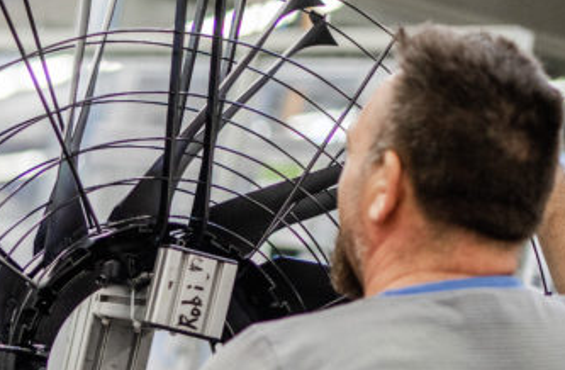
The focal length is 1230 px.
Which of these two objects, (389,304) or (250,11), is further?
(250,11)

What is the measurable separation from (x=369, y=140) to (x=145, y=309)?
0.32 meters

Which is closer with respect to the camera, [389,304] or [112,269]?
[389,304]

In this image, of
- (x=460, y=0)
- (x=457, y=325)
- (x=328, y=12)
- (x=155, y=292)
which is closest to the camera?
(x=457, y=325)

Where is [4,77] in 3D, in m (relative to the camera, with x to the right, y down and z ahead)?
(-1.34, -0.52, 5.84)

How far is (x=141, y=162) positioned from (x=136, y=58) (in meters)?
0.39

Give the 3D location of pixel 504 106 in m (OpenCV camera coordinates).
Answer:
(0.18, -0.06, 1.02)

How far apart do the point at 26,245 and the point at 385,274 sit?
2.05 meters

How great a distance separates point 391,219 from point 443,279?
0.22 ft

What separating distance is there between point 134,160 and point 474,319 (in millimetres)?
2319

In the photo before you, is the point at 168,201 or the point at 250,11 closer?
the point at 168,201

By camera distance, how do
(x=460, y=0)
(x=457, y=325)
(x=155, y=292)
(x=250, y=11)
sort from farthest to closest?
1. (x=460, y=0)
2. (x=250, y=11)
3. (x=155, y=292)
4. (x=457, y=325)

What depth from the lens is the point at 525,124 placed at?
1.03 metres

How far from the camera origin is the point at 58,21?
7.88 metres

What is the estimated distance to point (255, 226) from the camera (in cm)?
128

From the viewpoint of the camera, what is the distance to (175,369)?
4851mm

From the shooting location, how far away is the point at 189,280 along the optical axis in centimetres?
115

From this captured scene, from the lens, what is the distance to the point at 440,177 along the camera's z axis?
1.00m

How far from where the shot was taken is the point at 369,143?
105 centimetres

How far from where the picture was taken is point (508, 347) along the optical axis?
0.99m

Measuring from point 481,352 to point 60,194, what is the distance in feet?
1.54

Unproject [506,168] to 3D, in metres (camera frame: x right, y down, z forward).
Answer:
(0.18, -0.01, 1.02)

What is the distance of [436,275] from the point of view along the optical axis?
104 centimetres
